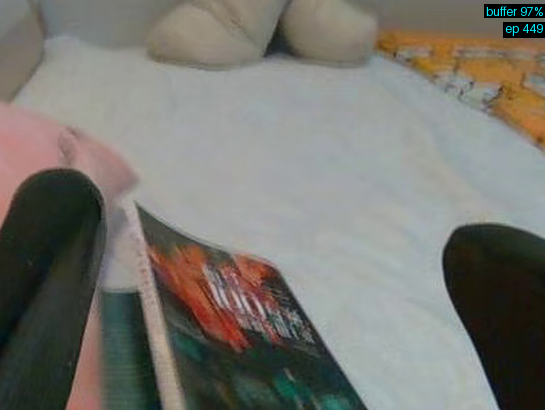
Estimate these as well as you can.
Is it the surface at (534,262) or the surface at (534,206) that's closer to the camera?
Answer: The surface at (534,262).
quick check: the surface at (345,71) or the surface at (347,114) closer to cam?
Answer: The surface at (347,114).
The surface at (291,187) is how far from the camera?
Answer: 61.3 centimeters.
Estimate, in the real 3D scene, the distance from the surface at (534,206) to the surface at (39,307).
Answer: 63.7 centimeters.
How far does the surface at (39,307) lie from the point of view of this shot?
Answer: 6.8 centimeters.
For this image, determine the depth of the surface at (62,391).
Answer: 8.2 centimeters.
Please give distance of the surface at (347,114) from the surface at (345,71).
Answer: 26.8 centimeters.
